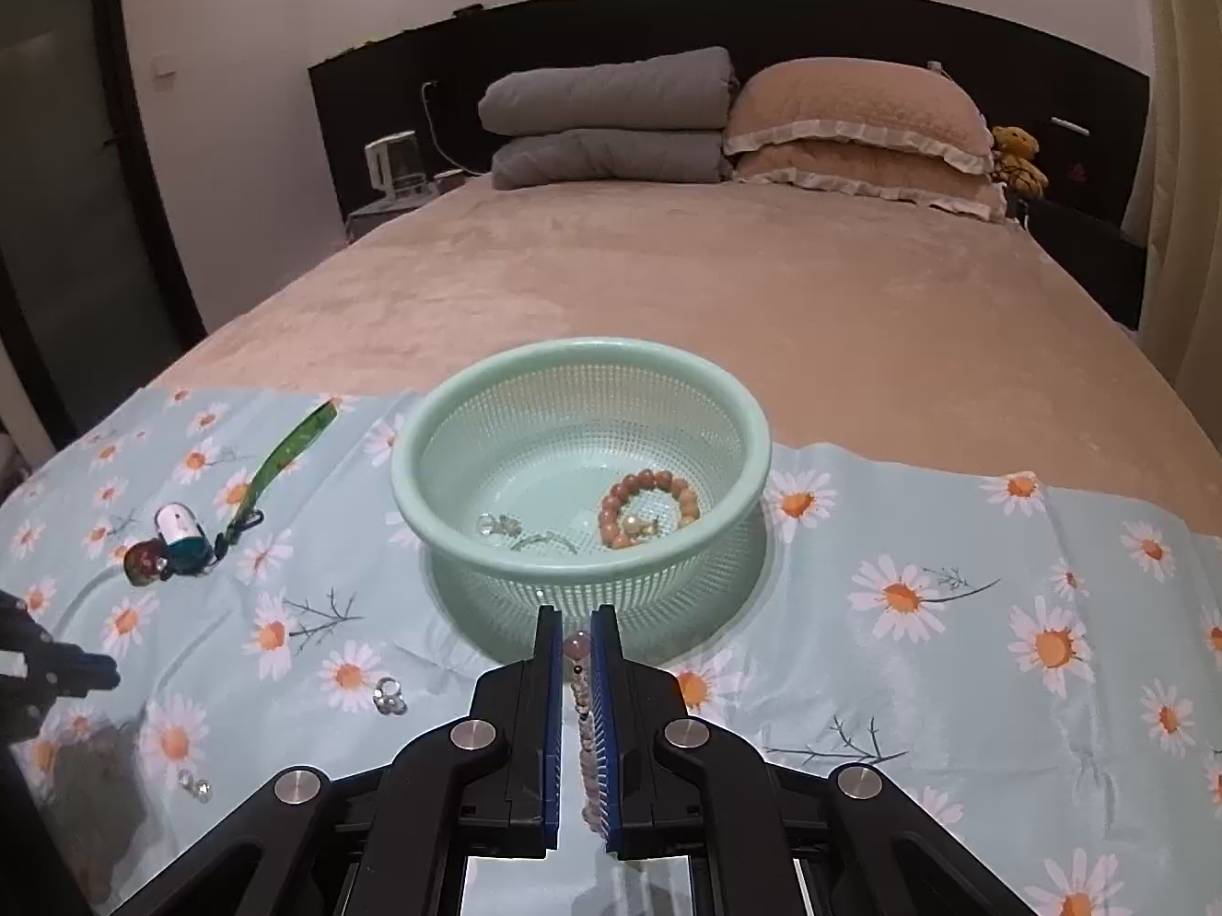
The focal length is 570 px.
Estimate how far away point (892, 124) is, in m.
0.913
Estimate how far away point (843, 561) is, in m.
0.300
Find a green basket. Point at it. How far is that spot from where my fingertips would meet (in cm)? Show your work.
Where the fingertips would meet: pixel (567, 640), depth ≈ 12.9 cm
Green basket: pixel (531, 434), depth ≈ 40.9 cm
Forward = object depth - fingertip depth = 40.9 - 12.9 = 28.0 cm
Right of the fingertips ≈ -2.3 cm
Down from the fingertips ≈ -7.3 cm
Total distance = √(forward² + right² + down²) = √(28.0² + (-2.3)² + (-7.3)²) = 29.0 cm
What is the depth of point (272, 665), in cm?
29.7
